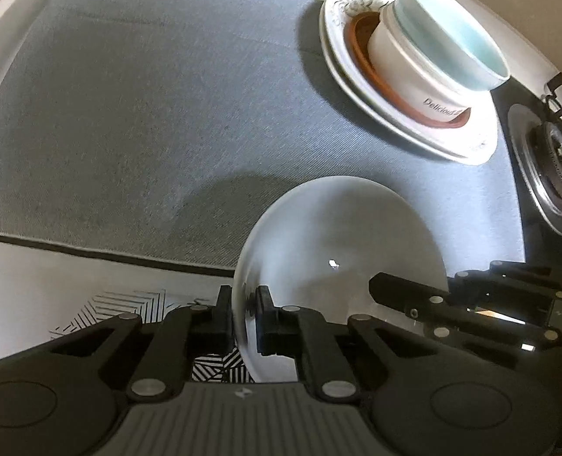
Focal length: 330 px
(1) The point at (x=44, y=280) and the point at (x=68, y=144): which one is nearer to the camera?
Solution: the point at (x=44, y=280)
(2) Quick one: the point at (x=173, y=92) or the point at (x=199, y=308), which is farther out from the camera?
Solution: the point at (x=173, y=92)
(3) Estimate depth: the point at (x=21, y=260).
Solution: ~0.15 meters
